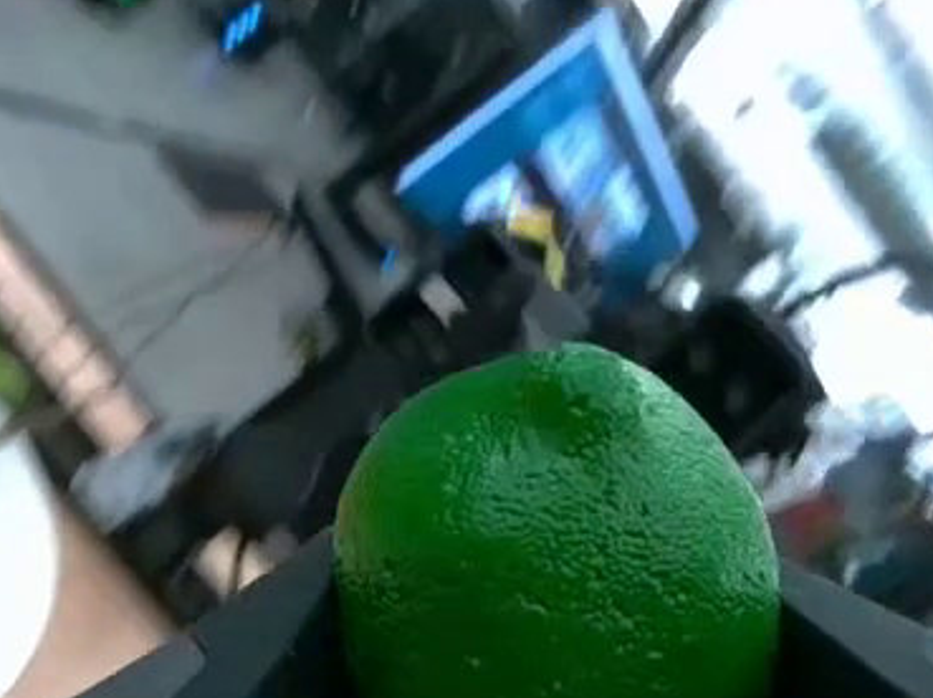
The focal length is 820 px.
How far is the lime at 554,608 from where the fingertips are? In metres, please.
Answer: 0.032
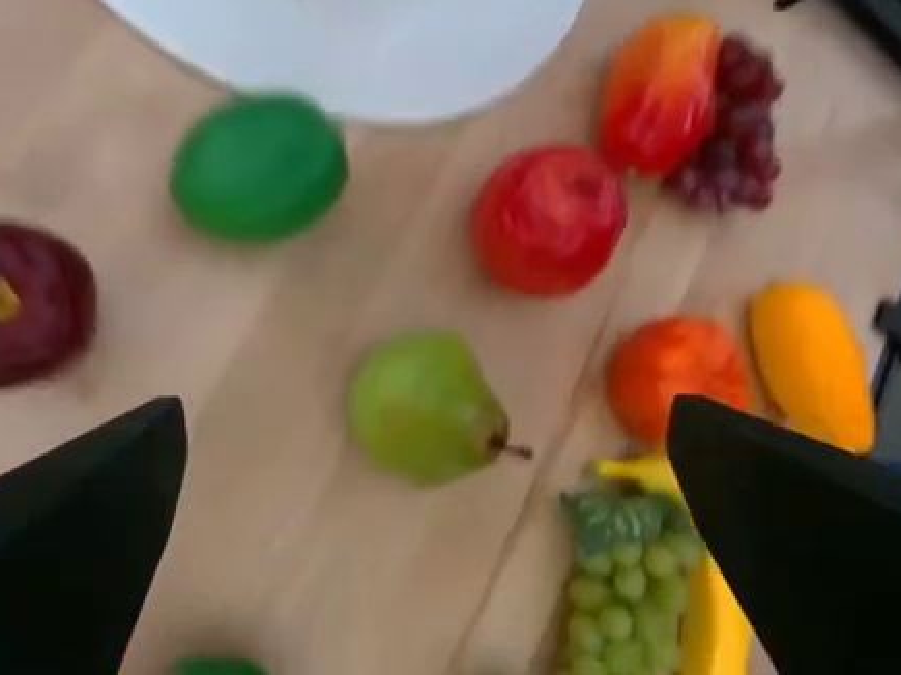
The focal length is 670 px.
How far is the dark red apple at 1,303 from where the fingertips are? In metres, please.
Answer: 0.188
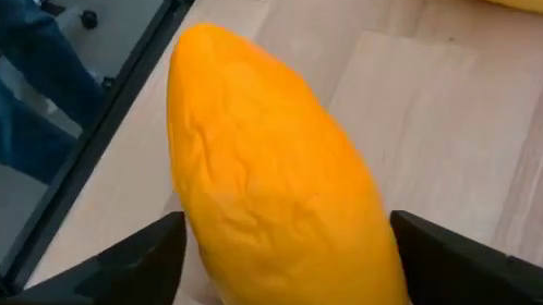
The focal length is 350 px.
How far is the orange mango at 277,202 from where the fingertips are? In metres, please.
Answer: 0.034
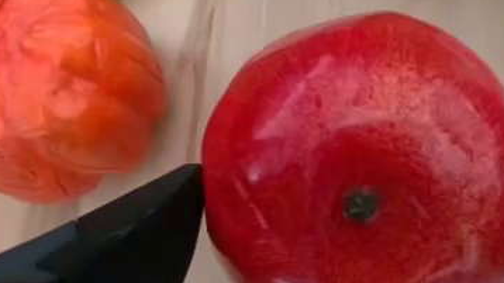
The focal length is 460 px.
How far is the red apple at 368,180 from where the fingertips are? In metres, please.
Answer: 0.028
